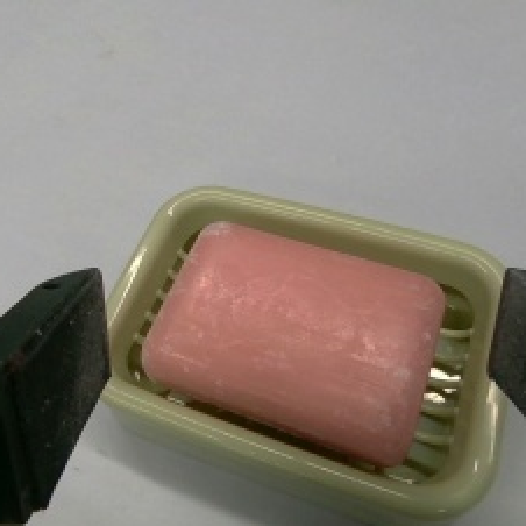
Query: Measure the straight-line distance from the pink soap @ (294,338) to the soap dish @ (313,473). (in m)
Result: ~0.04 meters
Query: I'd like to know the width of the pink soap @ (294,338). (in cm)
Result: I'd put it at 5 centimeters.
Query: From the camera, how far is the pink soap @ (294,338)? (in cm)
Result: Around 14 centimeters.
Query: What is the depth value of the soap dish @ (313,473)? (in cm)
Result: It's about 13 centimeters away.
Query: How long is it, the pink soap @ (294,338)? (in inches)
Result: Roughly 3 inches.
